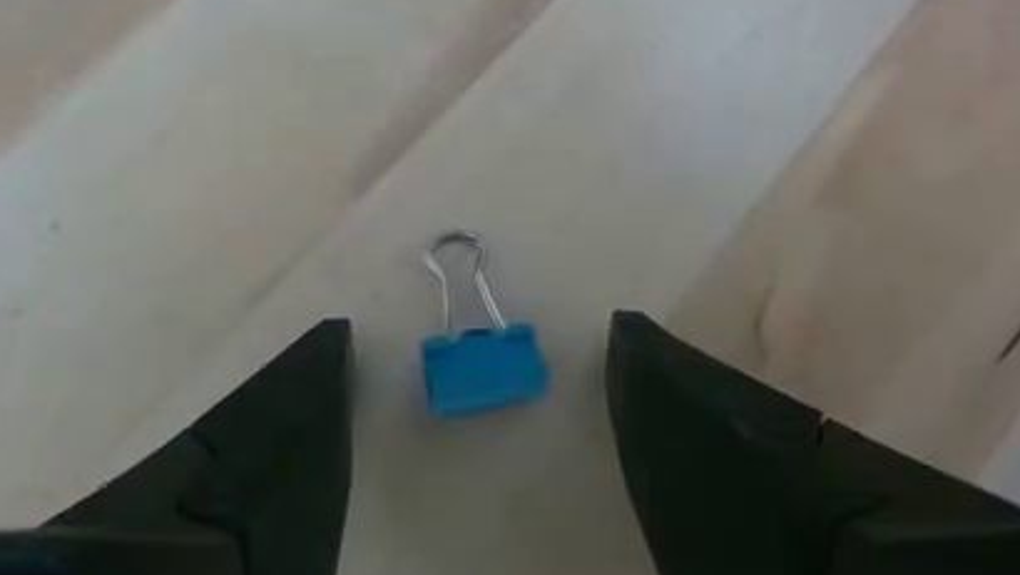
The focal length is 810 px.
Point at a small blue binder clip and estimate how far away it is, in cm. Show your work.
Pixel: (483, 364)
Endpoints: (461, 229), (491, 408)
Apparent span = √((491 - 461)² + (408 - 229)²) = 181 px
Real span ≈ 2.3 cm
Depth = focal length · real span / apparent span = 810 · 2.3 / 181 = 10.3 cm
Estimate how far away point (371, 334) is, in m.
0.103
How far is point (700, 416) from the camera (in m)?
0.081
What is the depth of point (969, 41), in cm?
11.2
